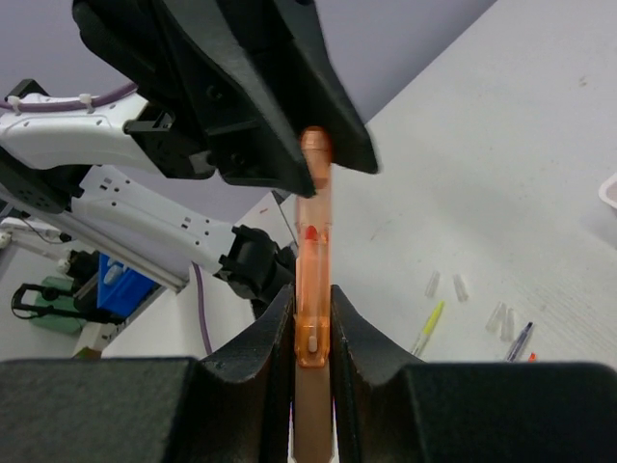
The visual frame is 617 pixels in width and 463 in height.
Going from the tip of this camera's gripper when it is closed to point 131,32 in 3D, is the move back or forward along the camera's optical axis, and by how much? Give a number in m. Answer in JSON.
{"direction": "forward", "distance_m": 0.019}

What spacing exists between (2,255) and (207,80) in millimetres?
3227

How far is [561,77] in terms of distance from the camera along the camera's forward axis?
1.676ft

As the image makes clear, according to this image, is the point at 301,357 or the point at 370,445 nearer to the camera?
the point at 370,445

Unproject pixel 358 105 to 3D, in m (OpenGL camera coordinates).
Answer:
(0.086, 0.271, -0.778)

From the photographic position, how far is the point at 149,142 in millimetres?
290

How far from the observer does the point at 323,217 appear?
12.7 cm

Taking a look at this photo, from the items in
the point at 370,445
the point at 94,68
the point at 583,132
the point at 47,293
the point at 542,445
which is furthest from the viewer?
the point at 47,293

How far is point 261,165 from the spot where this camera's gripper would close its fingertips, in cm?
5.7

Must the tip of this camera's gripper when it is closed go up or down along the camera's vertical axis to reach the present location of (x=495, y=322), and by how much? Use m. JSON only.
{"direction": "down", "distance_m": 0.072}

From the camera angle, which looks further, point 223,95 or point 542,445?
point 223,95

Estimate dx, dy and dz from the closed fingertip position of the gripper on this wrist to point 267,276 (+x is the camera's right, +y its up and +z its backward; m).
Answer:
(-0.067, -0.037, -0.389)

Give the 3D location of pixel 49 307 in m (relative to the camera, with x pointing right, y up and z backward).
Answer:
(-1.257, -0.329, -1.767)

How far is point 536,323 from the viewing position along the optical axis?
37.0 centimetres

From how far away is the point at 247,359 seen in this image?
0.079 metres

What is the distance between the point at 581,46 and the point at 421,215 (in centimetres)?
31.8

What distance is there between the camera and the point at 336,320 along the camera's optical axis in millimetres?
109

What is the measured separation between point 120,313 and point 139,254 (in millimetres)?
374

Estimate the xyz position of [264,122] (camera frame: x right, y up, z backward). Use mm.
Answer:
(-18, 40, -130)

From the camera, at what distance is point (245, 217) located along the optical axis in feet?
2.756

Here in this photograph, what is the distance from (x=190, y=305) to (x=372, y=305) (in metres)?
0.449

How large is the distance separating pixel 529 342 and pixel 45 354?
2.855 metres

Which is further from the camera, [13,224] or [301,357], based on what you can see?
[13,224]

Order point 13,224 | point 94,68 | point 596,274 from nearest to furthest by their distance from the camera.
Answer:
point 596,274
point 94,68
point 13,224

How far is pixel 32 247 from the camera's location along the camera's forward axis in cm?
131.2

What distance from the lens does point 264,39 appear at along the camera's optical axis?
0.144 m

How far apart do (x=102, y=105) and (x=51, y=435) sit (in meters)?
0.361
